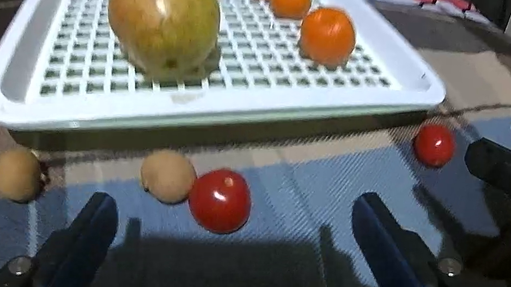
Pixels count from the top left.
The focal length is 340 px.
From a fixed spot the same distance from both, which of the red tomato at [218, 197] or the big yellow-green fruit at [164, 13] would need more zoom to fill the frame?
the red tomato
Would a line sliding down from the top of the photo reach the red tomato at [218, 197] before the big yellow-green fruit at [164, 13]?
no
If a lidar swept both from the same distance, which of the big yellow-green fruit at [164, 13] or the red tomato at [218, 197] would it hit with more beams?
the big yellow-green fruit
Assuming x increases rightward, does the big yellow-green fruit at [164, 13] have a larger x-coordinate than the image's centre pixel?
no
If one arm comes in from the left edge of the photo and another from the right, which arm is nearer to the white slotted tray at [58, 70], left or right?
left
